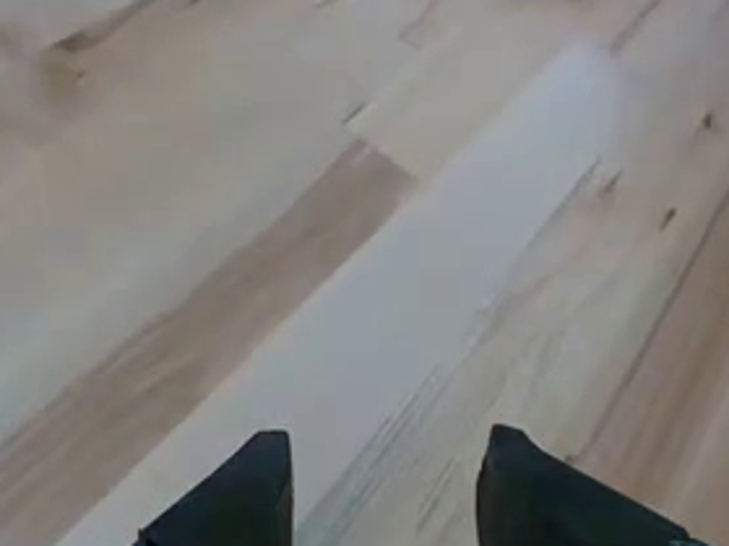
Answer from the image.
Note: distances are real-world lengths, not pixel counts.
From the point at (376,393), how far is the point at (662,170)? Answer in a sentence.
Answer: The point at (662,170) lies at a distance from the point at (376,393) of about 18.8 centimeters.
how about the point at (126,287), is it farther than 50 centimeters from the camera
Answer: No.
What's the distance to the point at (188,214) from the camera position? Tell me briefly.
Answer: The scene depth at the point at (188,214) is 27.9 centimeters.
